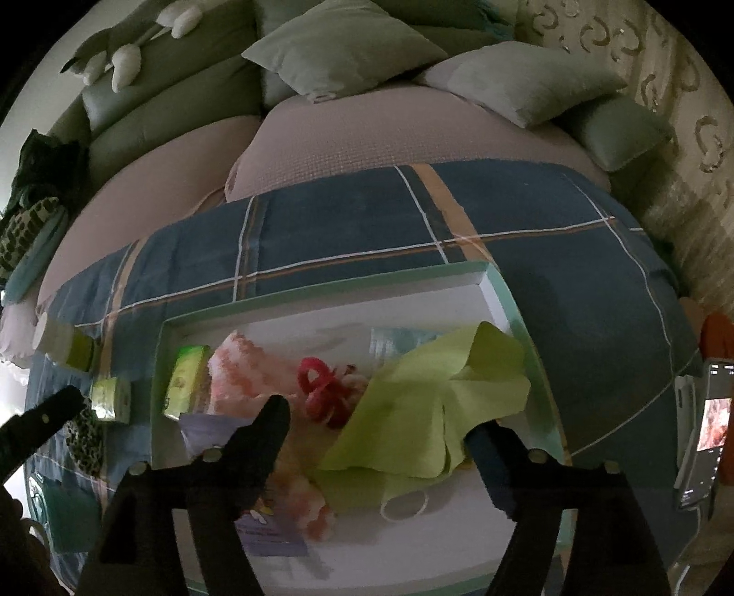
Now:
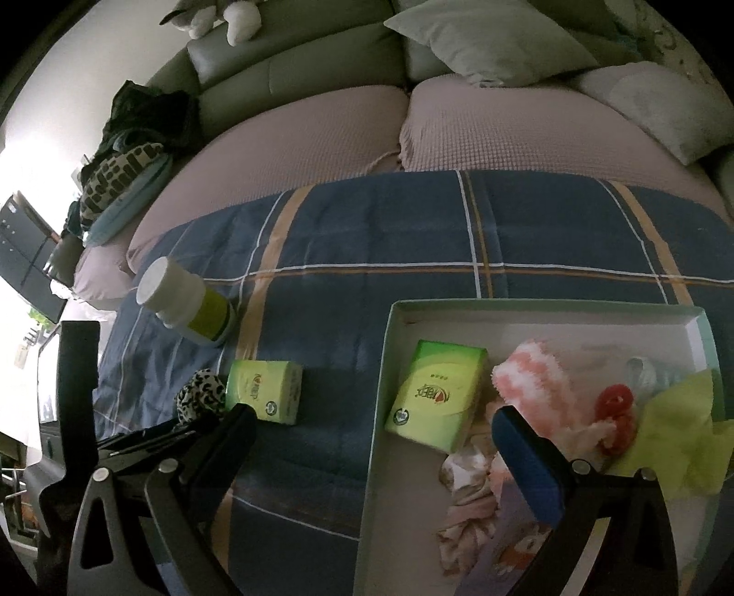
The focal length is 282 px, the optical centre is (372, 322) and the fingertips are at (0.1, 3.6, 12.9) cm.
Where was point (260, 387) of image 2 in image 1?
[105, 398]
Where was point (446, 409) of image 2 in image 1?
[183, 393]
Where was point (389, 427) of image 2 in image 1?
[162, 412]
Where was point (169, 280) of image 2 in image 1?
[49, 330]
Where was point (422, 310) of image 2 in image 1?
[183, 324]
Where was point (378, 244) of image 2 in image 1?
[175, 278]
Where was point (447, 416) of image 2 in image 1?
[184, 399]
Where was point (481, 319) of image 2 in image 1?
[228, 324]
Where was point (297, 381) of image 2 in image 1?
[126, 391]
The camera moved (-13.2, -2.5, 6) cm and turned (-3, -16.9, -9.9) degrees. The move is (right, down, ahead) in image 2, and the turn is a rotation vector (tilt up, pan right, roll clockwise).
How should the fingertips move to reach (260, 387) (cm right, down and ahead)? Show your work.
In image 1: (105, 398)
Lens distortion: too large to triangulate
Depth: about 19.5 cm
Right of the camera: about -8.3 cm
Down from the camera: about 4.8 cm
Offset = (right, down, depth) - fingertips = (-8.3, 4.8, 19.5) - (0.1, 3.6, 12.9) = (-8.4, 1.2, 6.6) cm
Between the fingers? no
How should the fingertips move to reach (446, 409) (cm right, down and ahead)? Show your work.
In image 1: (183, 393)
Lens distortion: too large to triangulate
Depth: about 14.7 cm
Right of the camera: about 4.1 cm
Down from the camera: about 4.8 cm
Offset = (right, down, depth) - fingertips = (4.1, 4.8, 14.7) - (0.1, 3.6, 12.9) = (4.0, 1.2, 1.8) cm
Between the fingers? maybe
